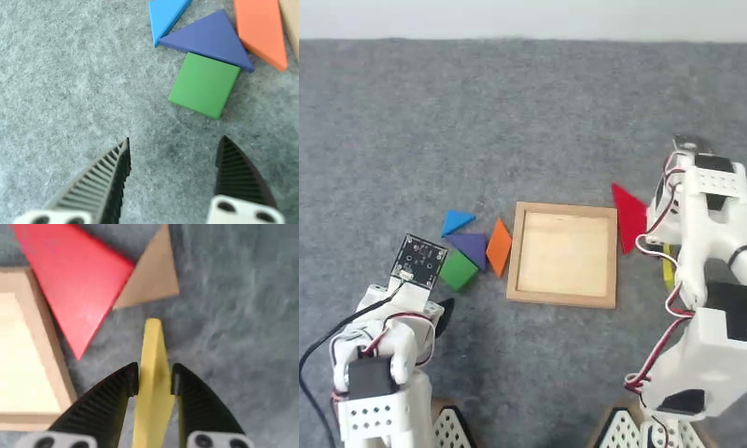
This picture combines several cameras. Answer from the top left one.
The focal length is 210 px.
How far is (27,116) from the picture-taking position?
163mm

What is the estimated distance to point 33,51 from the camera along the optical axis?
0.173 metres

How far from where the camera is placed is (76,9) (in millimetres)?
173

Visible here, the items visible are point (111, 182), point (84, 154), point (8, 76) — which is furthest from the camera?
point (8, 76)

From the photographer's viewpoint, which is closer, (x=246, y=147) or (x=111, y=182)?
(x=111, y=182)

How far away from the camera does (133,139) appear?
0.462 ft

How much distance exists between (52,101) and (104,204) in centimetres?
10.6

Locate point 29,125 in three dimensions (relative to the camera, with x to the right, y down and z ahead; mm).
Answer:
(-87, 12, 161)

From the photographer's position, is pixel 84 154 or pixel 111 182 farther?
pixel 84 154

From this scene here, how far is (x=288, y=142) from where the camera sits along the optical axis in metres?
0.119

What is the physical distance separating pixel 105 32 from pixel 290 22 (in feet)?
0.393

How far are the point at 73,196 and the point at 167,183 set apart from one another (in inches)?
2.49

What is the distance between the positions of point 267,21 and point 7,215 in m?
0.215

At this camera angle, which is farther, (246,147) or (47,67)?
(47,67)

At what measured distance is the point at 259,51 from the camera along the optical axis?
0.387 feet

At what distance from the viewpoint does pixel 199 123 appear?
0.428 ft

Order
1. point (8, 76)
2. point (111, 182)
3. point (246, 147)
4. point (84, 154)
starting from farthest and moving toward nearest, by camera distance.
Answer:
point (8, 76) → point (84, 154) → point (246, 147) → point (111, 182)

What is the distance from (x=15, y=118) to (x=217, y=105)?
5.83 inches

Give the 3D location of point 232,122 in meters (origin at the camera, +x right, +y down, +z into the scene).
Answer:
(0.052, 0.007, 0.127)

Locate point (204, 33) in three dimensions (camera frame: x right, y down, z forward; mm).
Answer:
(36, -45, 126)

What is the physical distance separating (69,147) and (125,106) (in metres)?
0.050

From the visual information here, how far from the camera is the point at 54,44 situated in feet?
0.560

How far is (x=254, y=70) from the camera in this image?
121 millimetres
